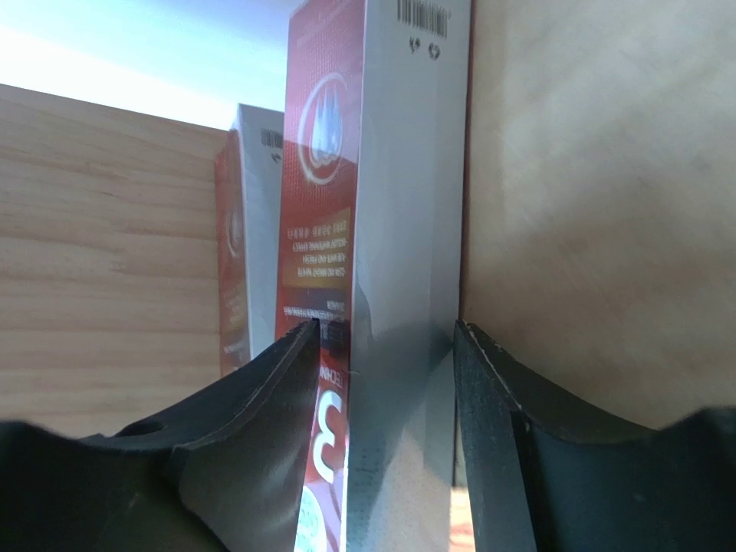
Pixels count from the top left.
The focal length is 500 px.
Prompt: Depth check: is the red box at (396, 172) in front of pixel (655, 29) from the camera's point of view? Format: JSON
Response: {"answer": false}

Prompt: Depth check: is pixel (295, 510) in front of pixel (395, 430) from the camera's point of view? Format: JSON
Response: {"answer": true}

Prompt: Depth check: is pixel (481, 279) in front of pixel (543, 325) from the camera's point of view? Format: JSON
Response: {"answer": false}

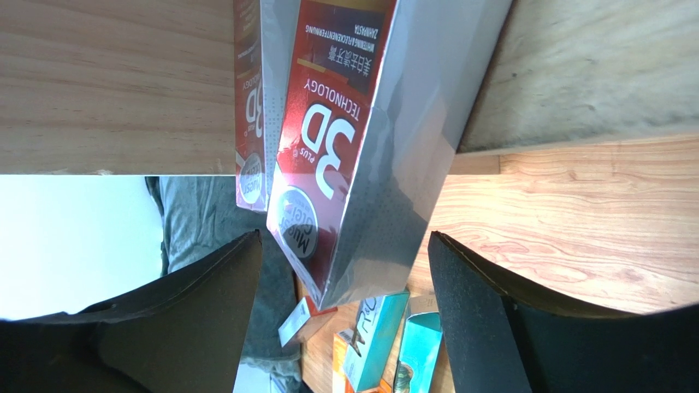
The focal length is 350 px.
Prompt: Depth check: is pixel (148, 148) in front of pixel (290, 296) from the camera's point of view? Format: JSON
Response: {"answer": true}

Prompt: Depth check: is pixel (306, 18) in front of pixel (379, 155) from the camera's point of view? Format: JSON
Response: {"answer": false}

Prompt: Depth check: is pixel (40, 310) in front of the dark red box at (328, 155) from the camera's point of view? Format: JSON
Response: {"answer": false}

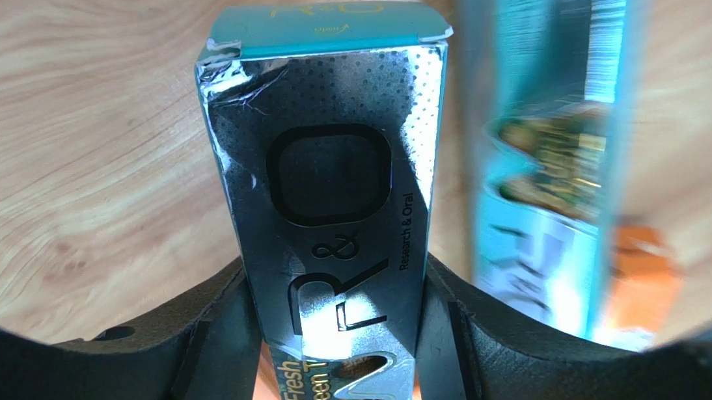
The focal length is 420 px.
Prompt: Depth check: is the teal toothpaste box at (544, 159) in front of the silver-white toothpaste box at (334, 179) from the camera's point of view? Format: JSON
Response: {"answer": false}

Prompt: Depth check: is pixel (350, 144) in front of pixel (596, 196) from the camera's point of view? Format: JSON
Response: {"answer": true}

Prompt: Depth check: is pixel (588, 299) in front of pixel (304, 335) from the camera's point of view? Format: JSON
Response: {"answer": false}

